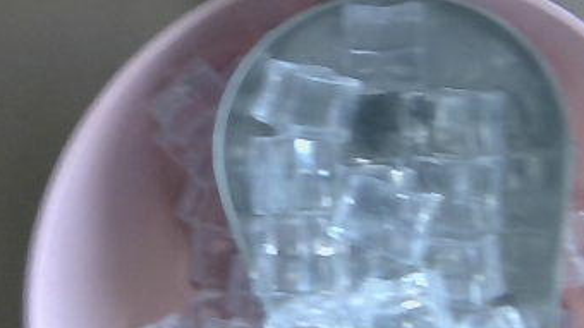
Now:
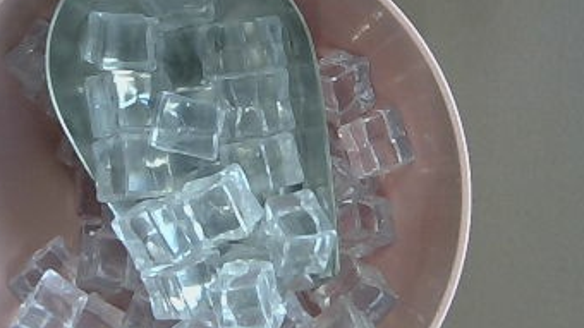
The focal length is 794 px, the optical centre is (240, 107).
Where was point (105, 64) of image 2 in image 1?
[283, 126]
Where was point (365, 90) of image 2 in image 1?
hidden
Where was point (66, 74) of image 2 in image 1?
[232, 133]
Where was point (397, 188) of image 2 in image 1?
out of view
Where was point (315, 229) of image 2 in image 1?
out of view
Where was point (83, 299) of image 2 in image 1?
out of view
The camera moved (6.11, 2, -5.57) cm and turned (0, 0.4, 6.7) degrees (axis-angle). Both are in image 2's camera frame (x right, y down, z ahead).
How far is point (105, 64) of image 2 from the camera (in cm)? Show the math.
In image 1: (283, 126)
Lens distortion: small
Corrected for the turn = (283, 126) rotated by (0, -0.4, -6.7) degrees = (279, 121)
Parallax in x = 279 - 105 = 174 px
Pixels from centre = 279 - 240 = 39 px
Depth = (focal length * move right - pixels from centre * move ahead) / parallax = (794 * 6.11 - 39 * (-5.57)) / 174 = (4851.34 - (-217.23)) / 174 = 5068.57 / 174 = 29.1 cm
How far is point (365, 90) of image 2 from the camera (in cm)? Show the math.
In image 1: hidden, so can't triangulate
Depth ≈ 33.0 cm
